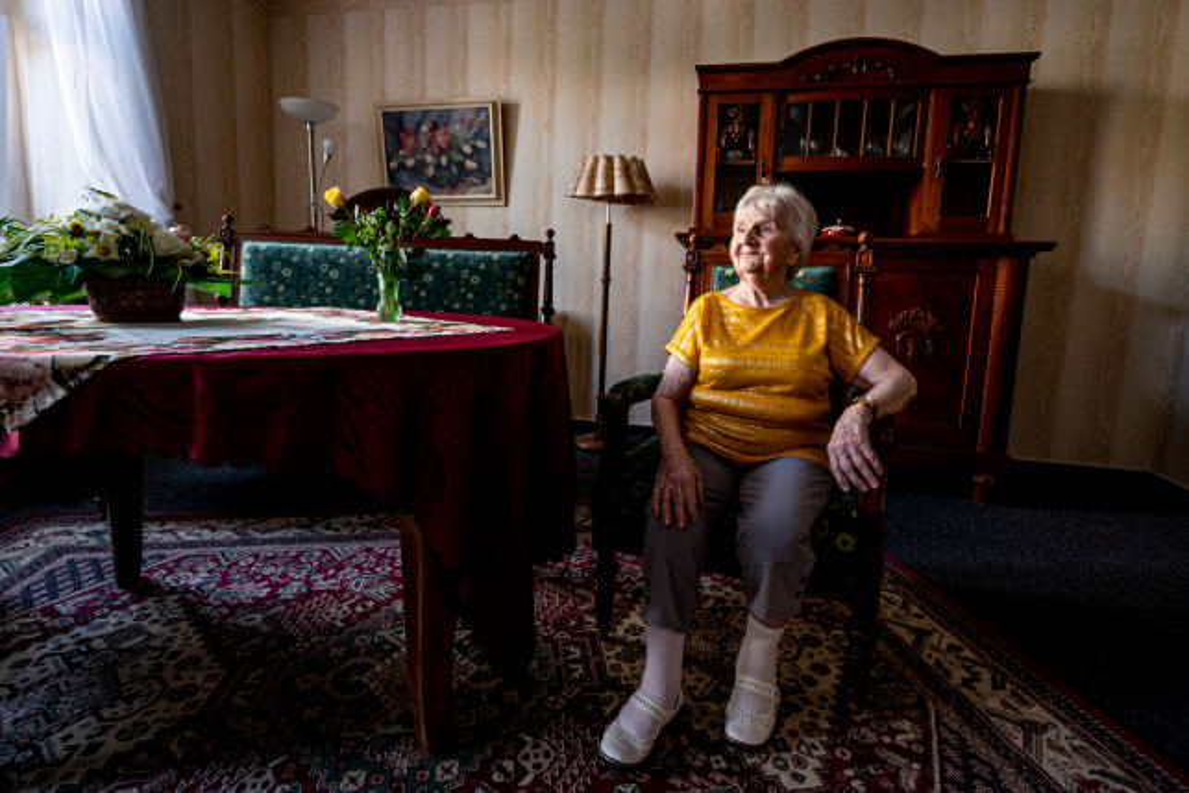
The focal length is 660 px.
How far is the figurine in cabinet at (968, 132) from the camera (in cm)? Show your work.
Edge pixels: (971, 97), (971, 159)
Actual size ~ 29.7 cm
Apparent size = 159 - 97 = 62 px
Depth = focal length * actual size / apparent size = 660 * 29.7 / 62 = 316.2 cm
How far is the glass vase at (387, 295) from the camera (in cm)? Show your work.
Edge pixels: (389, 273), (389, 321)
Actual size ~ 12.2 cm
Apparent size = 321 - 273 = 48 px
Depth = focal length * actual size / apparent size = 660 * 12.2 / 48 = 167.7 cm
